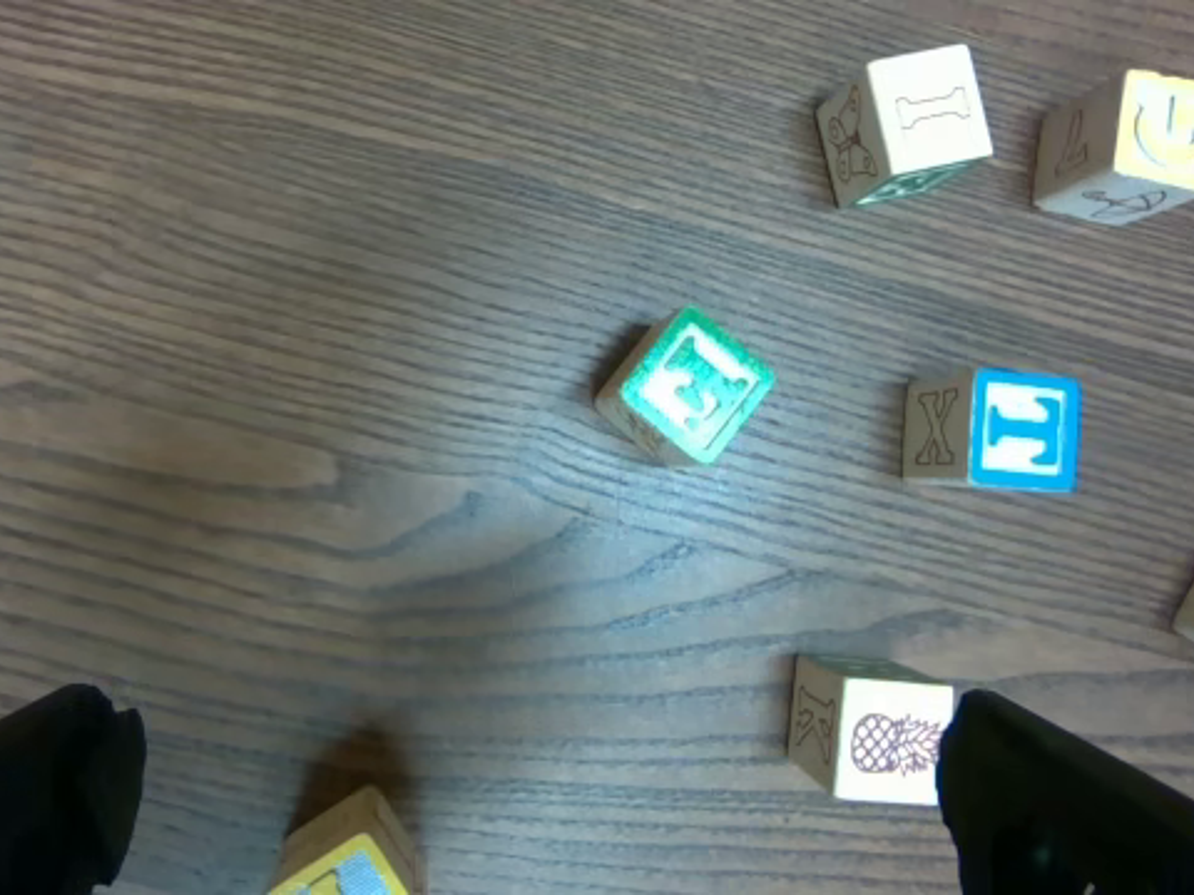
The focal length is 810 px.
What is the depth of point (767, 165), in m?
0.239
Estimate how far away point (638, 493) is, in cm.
23.1
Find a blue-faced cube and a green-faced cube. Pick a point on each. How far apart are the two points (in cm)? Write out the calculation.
Blue-faced cube: pixel (988, 418), depth ≈ 20.9 cm
Green-faced cube: pixel (685, 394), depth ≈ 20.2 cm
Difference across the image ≈ 8.1 cm
Depth difference = 20.9 - 20.2 = 0.7 cm
Distance = √(difference across the image² + depth difference²) = √(8.1² + 0.7²) = 8.1 cm
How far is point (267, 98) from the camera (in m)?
0.225
